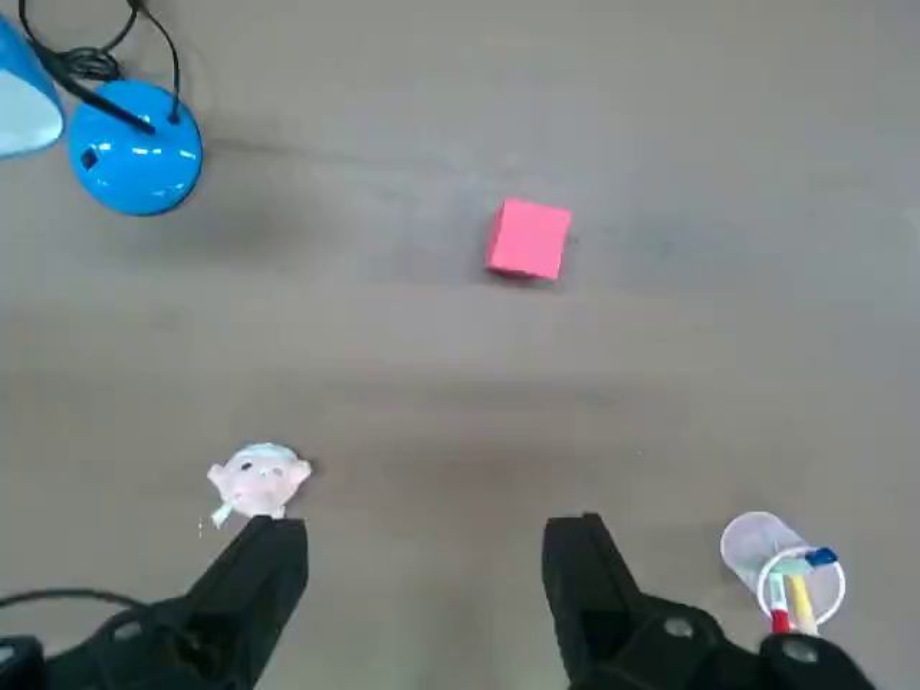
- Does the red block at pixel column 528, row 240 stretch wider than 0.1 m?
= no
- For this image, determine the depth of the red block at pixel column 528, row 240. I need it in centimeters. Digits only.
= 49.4
